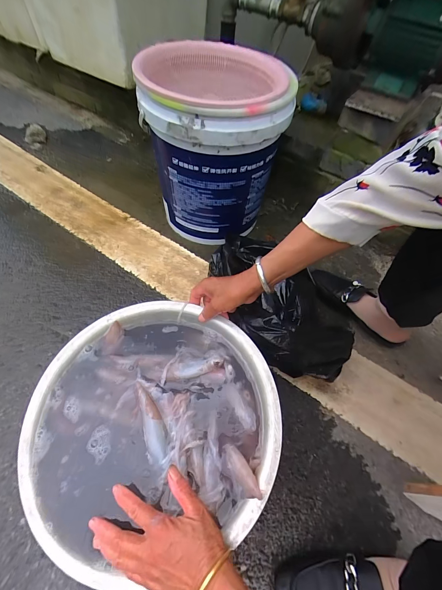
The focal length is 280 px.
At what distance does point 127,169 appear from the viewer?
3.154 ft

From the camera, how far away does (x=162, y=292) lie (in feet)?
2.199

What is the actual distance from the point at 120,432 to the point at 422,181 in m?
0.481

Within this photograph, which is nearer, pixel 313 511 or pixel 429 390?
pixel 313 511

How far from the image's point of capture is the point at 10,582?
381 mm

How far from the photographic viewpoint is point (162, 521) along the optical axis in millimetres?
307

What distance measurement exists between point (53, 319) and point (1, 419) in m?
0.205

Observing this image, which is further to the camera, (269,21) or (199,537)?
(269,21)

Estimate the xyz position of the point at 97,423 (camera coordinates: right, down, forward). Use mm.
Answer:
(-180, 188, 402)

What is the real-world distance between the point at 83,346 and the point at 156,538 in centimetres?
28.3

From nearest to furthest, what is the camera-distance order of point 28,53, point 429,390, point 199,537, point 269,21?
point 199,537 < point 429,390 < point 269,21 < point 28,53

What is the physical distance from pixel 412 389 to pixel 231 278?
1.529ft

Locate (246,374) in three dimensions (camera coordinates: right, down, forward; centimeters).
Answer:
(4.1, 12.8, 44.6)

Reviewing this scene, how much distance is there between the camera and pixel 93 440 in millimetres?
390

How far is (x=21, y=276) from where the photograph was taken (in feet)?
2.176

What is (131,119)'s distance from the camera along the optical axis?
100.6 centimetres

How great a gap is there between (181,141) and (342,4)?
417mm

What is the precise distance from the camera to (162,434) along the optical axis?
39.7cm

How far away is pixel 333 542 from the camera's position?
0.427 metres

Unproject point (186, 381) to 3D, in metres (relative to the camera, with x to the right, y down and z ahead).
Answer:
(-0.055, 0.136, 0.434)

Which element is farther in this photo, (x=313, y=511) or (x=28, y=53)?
(x=28, y=53)

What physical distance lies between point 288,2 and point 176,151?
47.2 centimetres

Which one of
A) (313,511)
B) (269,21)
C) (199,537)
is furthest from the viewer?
(269,21)
